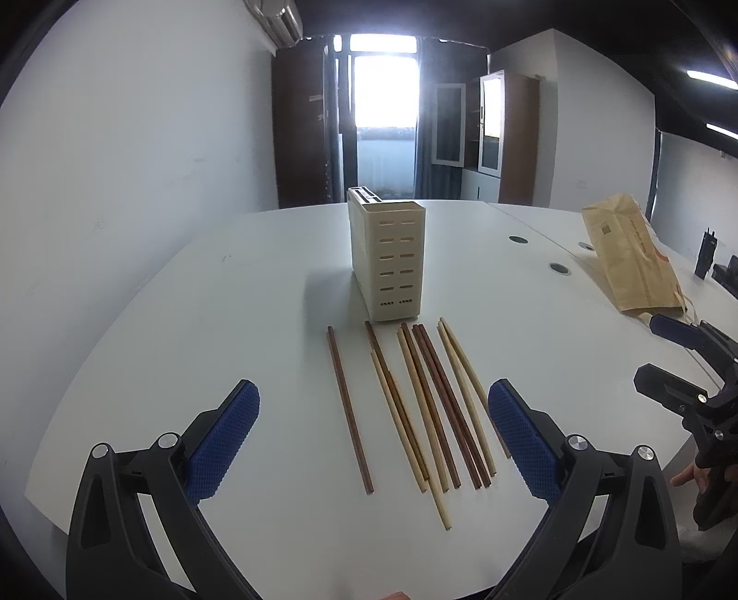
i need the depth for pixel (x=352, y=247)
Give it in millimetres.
In camera coordinates, pixel (x=352, y=247) has a depth of 491 millimetres.
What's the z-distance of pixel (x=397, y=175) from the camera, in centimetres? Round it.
Relative to the camera, pixel (x=397, y=175) sits at a depth of 318 centimetres.
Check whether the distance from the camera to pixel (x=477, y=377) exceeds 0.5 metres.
no
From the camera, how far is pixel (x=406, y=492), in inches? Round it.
Along the camera's viewing axis, pixel (x=406, y=492) is 8 inches out.
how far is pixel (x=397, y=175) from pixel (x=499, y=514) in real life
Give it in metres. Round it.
Pixel (x=499, y=514) and pixel (x=397, y=175) are 3.50 metres apart.
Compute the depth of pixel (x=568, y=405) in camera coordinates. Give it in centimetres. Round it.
The distance from the camera to pixel (x=568, y=405) is 25 centimetres.
